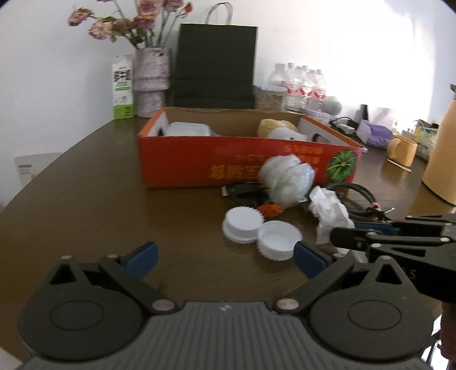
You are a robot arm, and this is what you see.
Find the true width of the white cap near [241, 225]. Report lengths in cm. Approximately 3.4 centimetres.
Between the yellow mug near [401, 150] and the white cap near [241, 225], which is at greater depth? The yellow mug.
